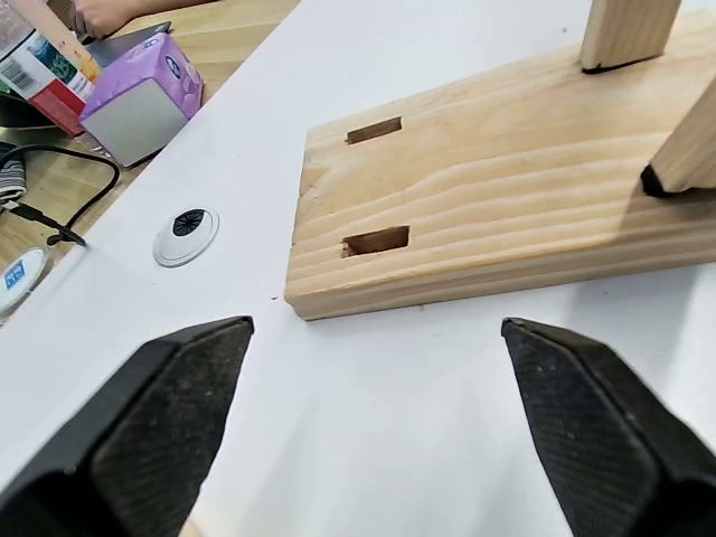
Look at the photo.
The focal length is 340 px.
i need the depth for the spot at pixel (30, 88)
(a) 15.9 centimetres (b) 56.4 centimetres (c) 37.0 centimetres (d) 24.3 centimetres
c

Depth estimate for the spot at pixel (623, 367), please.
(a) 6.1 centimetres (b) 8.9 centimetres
a

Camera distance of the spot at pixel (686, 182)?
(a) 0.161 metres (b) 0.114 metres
b

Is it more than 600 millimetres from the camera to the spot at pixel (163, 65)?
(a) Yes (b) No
b

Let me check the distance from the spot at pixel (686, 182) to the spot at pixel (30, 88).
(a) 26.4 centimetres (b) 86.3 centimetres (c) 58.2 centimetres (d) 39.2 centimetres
c

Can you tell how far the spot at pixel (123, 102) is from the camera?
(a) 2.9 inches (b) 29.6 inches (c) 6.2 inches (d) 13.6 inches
d

